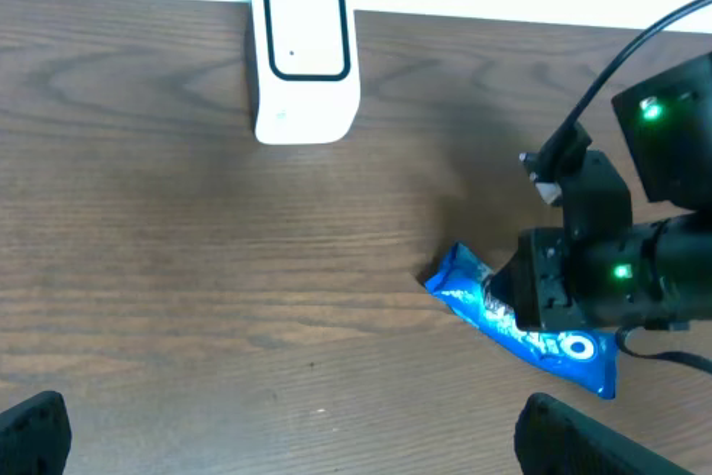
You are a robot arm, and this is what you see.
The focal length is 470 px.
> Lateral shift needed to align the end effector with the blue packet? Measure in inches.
9.4 inches to the right
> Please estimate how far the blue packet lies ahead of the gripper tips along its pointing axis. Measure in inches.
9.7 inches
